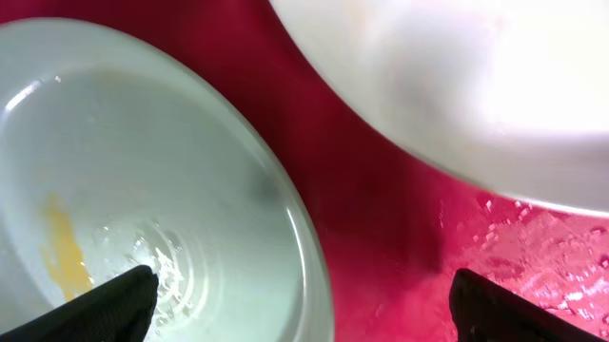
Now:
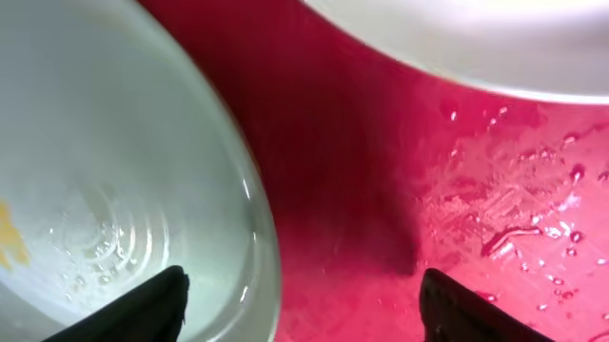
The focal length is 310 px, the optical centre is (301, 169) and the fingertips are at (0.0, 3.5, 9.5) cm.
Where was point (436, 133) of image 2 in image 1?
[472, 219]
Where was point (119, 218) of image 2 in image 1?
[179, 263]
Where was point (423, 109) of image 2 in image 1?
[461, 200]
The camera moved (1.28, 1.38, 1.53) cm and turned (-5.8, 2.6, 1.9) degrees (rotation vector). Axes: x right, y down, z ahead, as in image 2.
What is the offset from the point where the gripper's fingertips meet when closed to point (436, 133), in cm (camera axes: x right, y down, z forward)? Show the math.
Match in image 1: (472, 219)
Lens distortion: small
Corrected for the turn = (472, 219) rotated by (5.8, -2.6, -1.9) degrees = (453, 181)
Shift in y = 181 - 133 = 48 px
Pixels from centre = 181 - 169 = 12 px
Depth = (focal length * move down - pixels from centre * move ahead) / shift = (310 * 1.38 - 12 * 1.53) / 48 = (427.8 - 18.36) / 48 = 409.44 / 48 = 8.5 cm
Right of the camera = (x - centre x) * depth / focal length = (436 - 301) * 8.5 / 310 = 3.7 cm
Down from the camera = (y - centre y) * depth / focal length = (133 - 169) * 8.5 / 310 = -1.0 cm
Offset = (right, down, depth) - fingertips = (3.7, -1.0, 8.5) - (0.0, 3.5, 9.5) = (3.7, -4.5, -1.0) cm
Is that point where the fingertips would close? no
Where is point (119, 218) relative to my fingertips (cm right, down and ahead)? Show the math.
Match in image 1: (179, 263)
Lens distortion: small
Corrected for the turn = (179, 263) rotated by (5.8, -2.6, -1.9) degrees = (169, 235)
Shift in x = 169 - 119 = 50 px
Pixels from centre = 169 - 301 = -132 px
Depth = (focal length * move right - pixels from centre * move ahead) / shift = (310 * 1.28 - (-132) * 1.53) / 50 = (396.8 - (-201.96)) / 50 = 598.76 / 50 = 12.0 cm
Right of the camera = (x - centre x) * depth / focal length = (119 - 301) * 12.0 / 310 = -7.0 cm
Down from the camera = (y - centre y) * depth / focal length = (218 - 169) * 12.0 / 310 = 1.9 cm
Offset = (right, down, depth) - fingertips = (-7.0, 1.9, 12.0) - (0.0, 3.5, 9.5) = (-7.0, -1.6, 2.5) cm
Is that point where the fingertips would close? no
